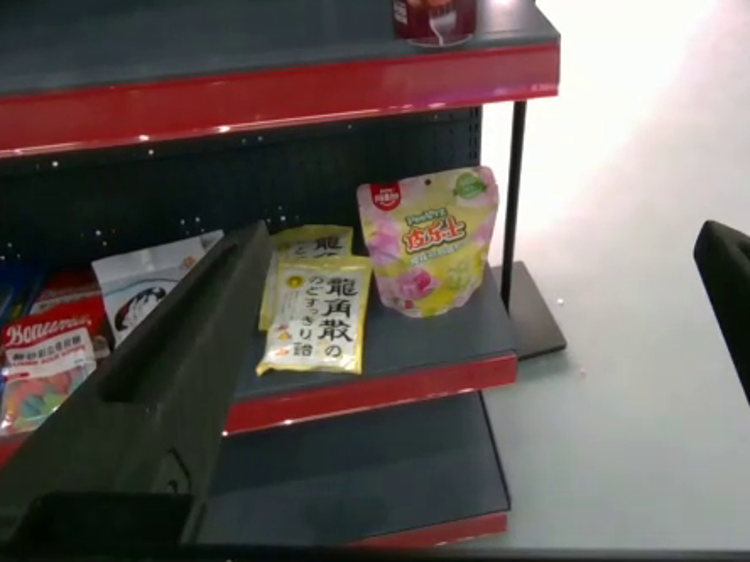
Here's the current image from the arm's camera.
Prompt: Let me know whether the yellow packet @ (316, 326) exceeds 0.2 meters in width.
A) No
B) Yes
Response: A)

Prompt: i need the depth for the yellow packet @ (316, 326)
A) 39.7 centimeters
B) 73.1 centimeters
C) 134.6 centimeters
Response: B)

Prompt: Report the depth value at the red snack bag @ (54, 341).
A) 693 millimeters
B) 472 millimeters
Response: A)

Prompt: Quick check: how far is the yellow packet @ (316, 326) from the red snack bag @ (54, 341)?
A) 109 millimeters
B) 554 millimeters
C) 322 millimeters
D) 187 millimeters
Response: C)

